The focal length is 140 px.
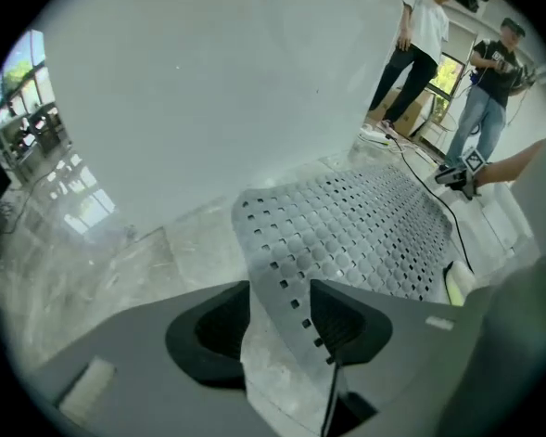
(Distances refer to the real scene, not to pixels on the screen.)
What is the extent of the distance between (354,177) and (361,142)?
37.8 cm

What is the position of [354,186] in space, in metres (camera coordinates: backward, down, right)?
(-0.322, -0.081, 0.211)

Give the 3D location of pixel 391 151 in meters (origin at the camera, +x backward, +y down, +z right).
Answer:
(-0.570, -0.365, 0.648)

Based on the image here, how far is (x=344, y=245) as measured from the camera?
0.746 ft

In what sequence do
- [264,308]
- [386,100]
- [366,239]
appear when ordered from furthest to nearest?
[386,100], [366,239], [264,308]

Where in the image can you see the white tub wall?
[171,88]

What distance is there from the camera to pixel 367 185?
336 millimetres

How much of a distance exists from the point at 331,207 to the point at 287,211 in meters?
0.095

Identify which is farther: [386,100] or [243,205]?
[386,100]

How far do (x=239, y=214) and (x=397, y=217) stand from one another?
1.230ft

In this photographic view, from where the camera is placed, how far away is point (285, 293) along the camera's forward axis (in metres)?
0.183

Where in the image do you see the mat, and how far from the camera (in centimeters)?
(356, 237), 23.9 centimeters

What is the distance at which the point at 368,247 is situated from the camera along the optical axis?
22.9 cm

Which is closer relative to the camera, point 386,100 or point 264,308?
point 264,308

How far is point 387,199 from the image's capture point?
0.313 m

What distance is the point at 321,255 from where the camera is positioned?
215mm

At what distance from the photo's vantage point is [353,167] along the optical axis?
0.380 m

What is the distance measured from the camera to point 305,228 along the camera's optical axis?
24.1 centimetres

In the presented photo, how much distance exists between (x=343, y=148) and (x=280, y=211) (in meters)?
0.367
